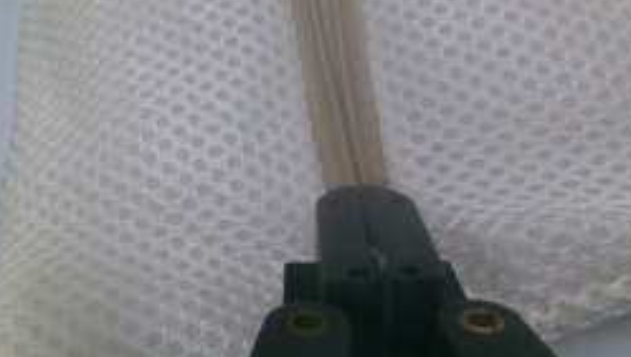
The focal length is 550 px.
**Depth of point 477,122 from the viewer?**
11 cm

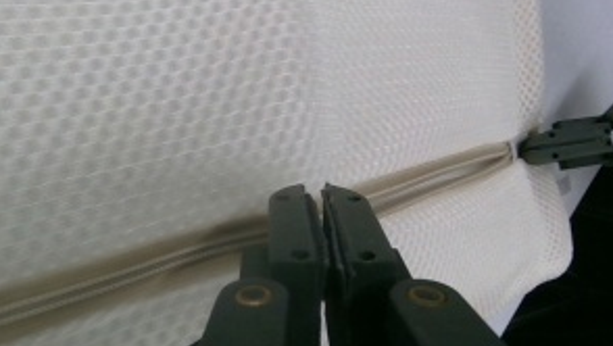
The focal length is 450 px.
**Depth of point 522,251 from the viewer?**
25 cm

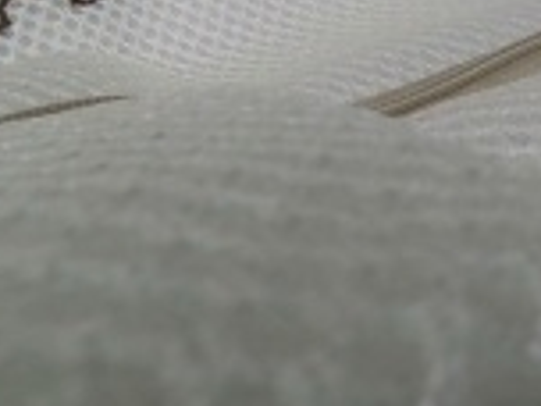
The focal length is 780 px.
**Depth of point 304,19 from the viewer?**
15 cm

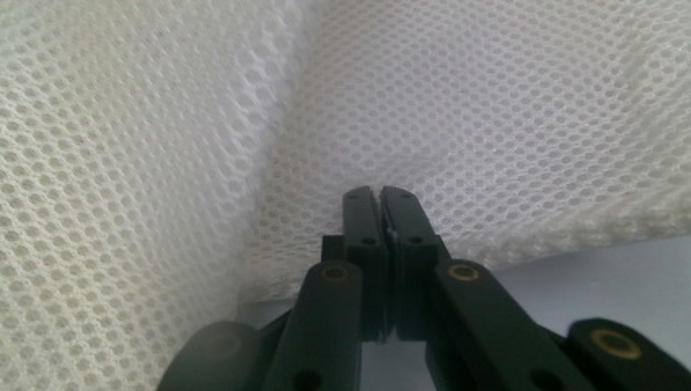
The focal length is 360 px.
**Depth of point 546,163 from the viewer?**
12 cm

